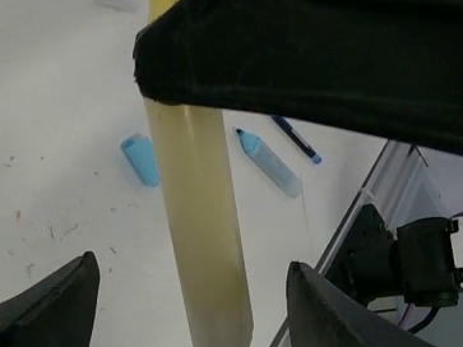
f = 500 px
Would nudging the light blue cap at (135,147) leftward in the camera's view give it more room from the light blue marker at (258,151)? Yes.
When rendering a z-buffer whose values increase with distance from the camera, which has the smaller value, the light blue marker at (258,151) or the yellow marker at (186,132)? The yellow marker.
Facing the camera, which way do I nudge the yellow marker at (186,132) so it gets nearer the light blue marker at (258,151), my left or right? Left.
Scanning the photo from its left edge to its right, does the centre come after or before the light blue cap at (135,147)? After.
